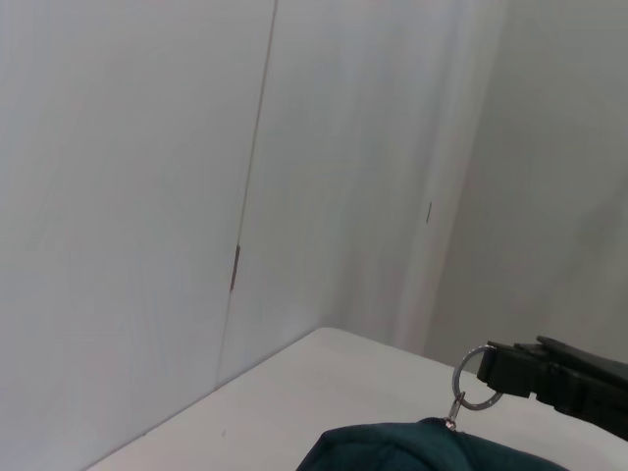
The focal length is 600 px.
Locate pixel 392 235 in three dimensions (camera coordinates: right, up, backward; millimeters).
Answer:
(137, 5, -969)

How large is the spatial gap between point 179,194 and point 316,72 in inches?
8.55

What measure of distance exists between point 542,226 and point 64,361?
1280 millimetres

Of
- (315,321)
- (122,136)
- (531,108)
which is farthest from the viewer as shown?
(531,108)

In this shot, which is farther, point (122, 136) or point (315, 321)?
point (315, 321)

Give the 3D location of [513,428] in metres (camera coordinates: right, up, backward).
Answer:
(0.209, -0.193, -0.611)

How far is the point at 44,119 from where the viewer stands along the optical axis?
0.305 m

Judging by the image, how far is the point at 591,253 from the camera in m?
1.398

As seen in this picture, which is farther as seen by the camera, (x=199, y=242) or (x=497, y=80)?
(x=497, y=80)

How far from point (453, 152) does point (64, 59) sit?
3.428 ft

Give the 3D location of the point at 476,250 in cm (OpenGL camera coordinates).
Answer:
(42.1, -3.1, -149.2)

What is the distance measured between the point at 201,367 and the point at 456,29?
2.429 feet

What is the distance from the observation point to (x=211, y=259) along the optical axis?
0.486m

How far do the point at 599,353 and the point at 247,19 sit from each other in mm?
1291

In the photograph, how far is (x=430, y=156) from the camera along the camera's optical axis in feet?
3.493

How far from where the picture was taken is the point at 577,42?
1.357 meters

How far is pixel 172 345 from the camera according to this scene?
46.7 cm

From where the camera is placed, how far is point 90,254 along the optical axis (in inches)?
14.15

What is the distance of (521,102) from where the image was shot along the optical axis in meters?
1.414

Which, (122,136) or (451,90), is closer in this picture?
(122,136)

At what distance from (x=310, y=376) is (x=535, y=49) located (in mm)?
1089

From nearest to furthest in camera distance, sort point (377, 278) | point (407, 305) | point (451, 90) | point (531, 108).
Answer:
point (377, 278) < point (451, 90) < point (407, 305) < point (531, 108)

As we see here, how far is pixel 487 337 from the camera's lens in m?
1.508
